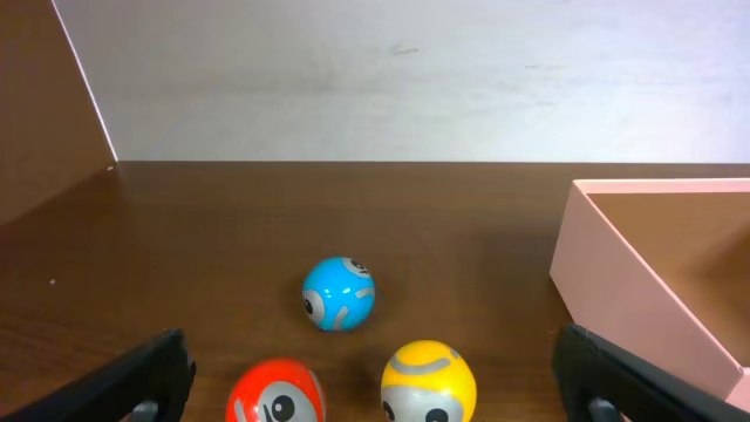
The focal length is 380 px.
If a scanner read this picture from top to bottom, which of the blue ball seen at (x=340, y=285) or the yellow ball seen at (x=428, y=386) would get scanned first?
the blue ball
If the red ball seen at (x=277, y=394) were spun around to face directly away from the yellow ball seen at (x=428, y=386), which side of the picture would it be facing, left or right?
left
Seen from the wrist camera, if a straight sideways move brings the gripper against the red ball seen at (x=277, y=394), which side of the red ball seen at (x=277, y=394), left or right, gets touched?
right
